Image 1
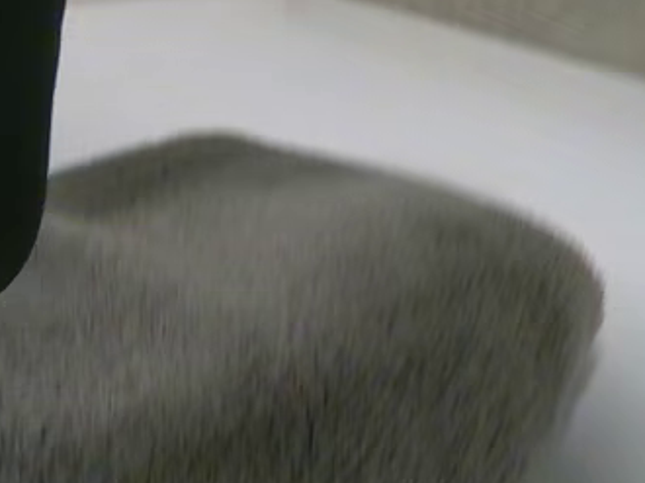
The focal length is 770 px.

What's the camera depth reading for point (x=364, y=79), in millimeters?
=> 610 millimeters
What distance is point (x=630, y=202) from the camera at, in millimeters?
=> 434 millimeters
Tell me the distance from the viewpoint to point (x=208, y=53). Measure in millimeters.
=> 635 millimeters
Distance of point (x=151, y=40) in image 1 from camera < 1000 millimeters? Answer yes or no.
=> yes
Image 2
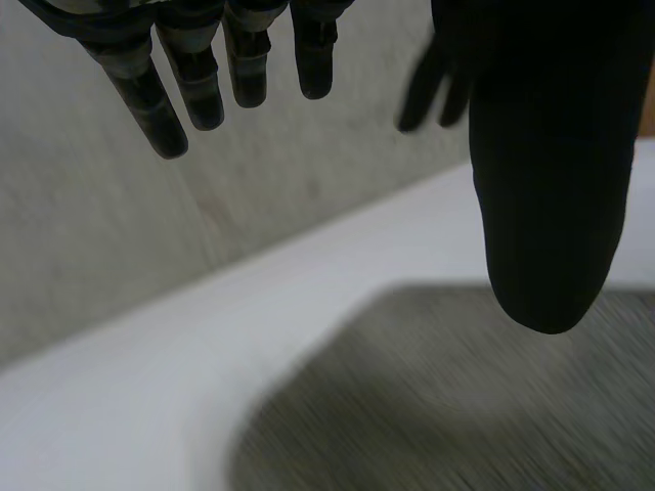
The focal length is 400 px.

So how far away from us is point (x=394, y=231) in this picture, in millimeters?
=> 576 millimeters
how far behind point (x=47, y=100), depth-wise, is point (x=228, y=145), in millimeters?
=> 118 millimeters
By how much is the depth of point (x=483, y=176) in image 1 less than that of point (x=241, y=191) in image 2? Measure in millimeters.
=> 217 millimeters
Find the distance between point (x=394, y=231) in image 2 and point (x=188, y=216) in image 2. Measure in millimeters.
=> 324 millimeters
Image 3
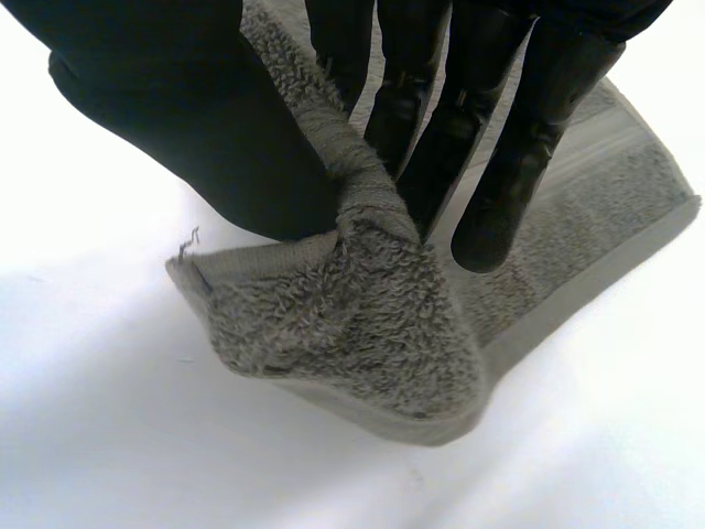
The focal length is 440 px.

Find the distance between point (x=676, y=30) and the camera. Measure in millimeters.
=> 414 millimeters
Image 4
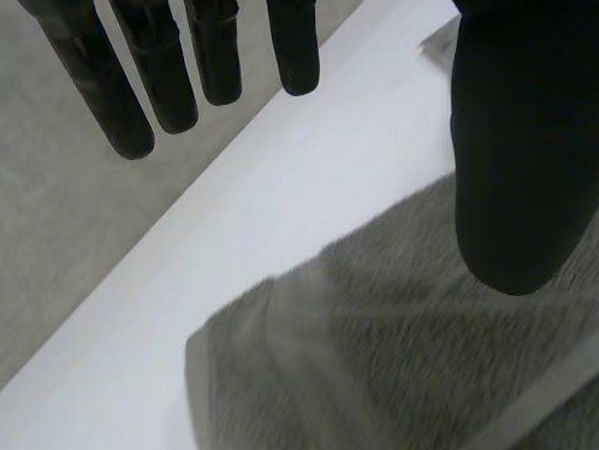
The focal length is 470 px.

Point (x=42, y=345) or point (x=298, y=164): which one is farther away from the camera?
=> point (x=42, y=345)
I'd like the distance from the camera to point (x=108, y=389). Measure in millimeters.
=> 425 millimeters
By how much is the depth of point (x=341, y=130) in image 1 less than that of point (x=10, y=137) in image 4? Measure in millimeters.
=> 82 millimeters
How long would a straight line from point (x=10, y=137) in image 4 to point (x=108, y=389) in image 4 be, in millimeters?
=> 366 millimeters
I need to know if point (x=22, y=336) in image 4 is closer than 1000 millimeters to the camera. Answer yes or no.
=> yes
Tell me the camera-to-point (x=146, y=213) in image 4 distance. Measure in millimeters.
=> 695 millimeters
